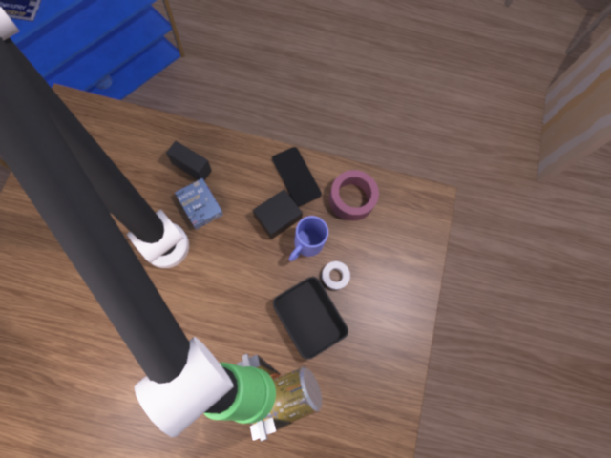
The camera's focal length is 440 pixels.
Give the depth of the tray at column 310, row 318 relative to the camera. 96.1 centimeters
Can you estimate how far the phone at column 296, row 176 is from the box at column 278, row 214? 12.1 centimeters
Camera distance of the phone at column 296, row 176? 104.6 centimeters
Is the box at column 278, row 214 more remote from the camera than the spot at pixel column 82, row 224? yes
Compute the depth of the spot at pixel column 306, row 231 in camera coordinates. 101.4 centimeters
